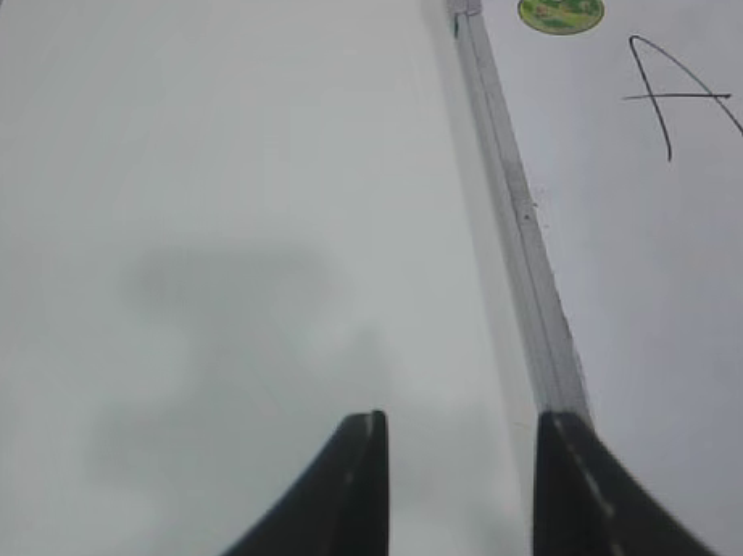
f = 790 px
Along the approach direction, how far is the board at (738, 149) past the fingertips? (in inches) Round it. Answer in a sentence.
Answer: Along where the gripper points, the separation between its tips and the board at (738, 149) is 14 in.
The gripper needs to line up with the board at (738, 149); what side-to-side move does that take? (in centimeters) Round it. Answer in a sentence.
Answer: To be in line with the board at (738, 149), the fingertips should slide 17 cm to the right.
